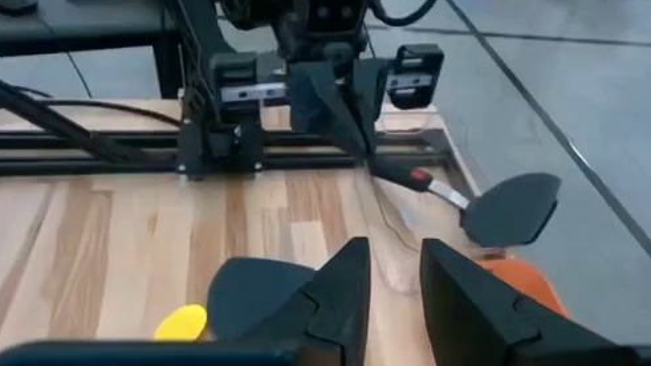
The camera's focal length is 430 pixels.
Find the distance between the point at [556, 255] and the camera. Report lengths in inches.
Somewhere near 69.0 inches.
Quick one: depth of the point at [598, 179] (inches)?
Close to 84.6 inches.
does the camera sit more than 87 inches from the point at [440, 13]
Yes.
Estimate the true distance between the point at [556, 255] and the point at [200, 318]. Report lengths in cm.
Around 169.3 centimetres, point to point.
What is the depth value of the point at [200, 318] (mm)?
Around 481 millimetres.
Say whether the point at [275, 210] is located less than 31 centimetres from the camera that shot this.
No.
